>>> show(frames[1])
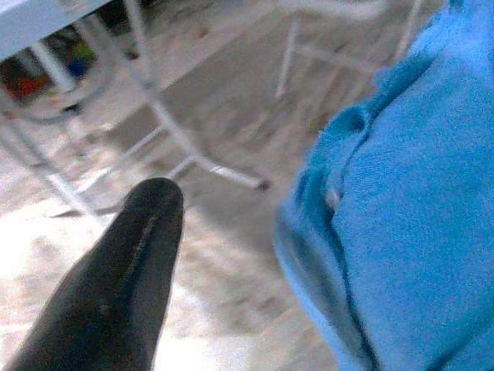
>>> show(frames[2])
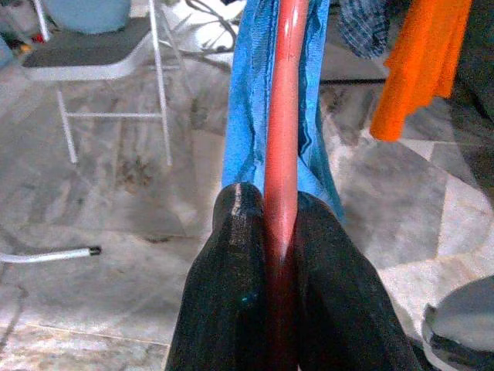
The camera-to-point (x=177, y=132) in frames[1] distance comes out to 0.971 meters.
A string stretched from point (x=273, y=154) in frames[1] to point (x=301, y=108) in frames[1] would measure 0.227 meters.
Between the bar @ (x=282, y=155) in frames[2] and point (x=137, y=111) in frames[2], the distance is 1.382 meters.
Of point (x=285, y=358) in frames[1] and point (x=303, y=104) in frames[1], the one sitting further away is point (x=303, y=104) in frames[1].
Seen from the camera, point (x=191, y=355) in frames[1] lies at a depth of 0.817 meters.
